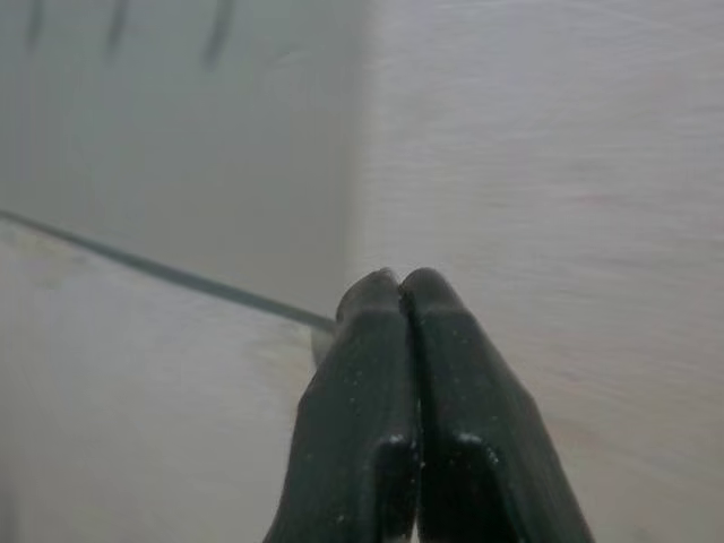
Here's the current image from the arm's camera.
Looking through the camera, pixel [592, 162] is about 15 centimeters away.
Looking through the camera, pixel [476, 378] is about 6 centimeters away.
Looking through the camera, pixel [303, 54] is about 17 centimeters away.
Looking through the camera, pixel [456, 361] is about 7 centimeters away.
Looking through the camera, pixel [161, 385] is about 30 centimeters away.
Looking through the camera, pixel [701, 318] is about 15 centimeters away.
